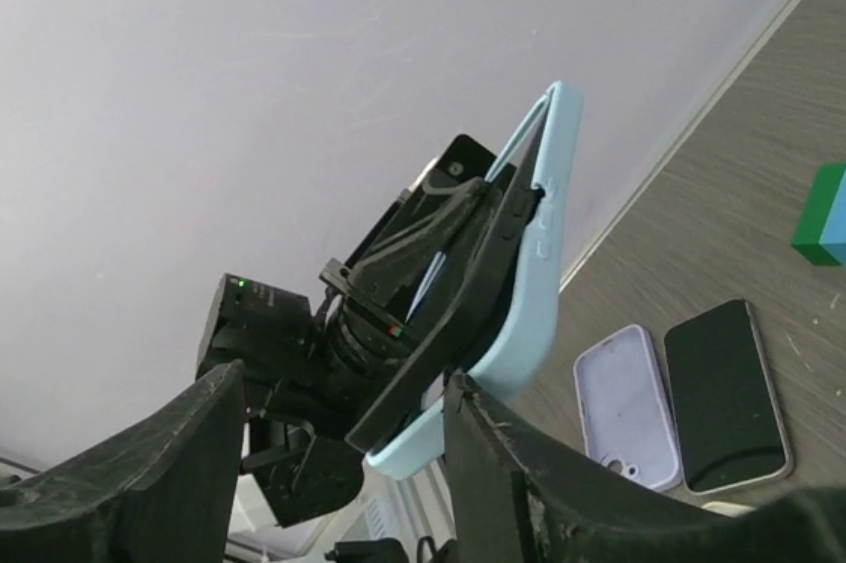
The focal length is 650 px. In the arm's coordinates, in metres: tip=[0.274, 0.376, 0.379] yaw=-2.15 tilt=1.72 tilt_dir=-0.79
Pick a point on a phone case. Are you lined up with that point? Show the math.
Phone case: at (628, 426)
Spot straight below the gripper: below the image
Offset right in the image ≈ -0.091 m
Offset up in the image ≈ 0.262 m
Image right, in the arm's axes = (cos(yaw), sin(yaw)) = (cos(-2.15), sin(-2.15)) = (-0.547, -0.837)
Image up, in the arm's axes = (-sin(yaw), cos(yaw)) = (0.837, -0.547)
Move = offset right · image right + offset up · image up = -0.091 · (-0.547, -0.837) + 0.262 · (0.837, -0.547) = (0.269, -0.067) m
New position = tip + move = (0.274, 0.376) + (0.269, -0.067) = (0.543, 0.309) m
Length of the move = √(0.269² + (-0.067)²) = 0.277 m
Lined up (within 0.02 m)? 0.277 ≥ 0.02, so no
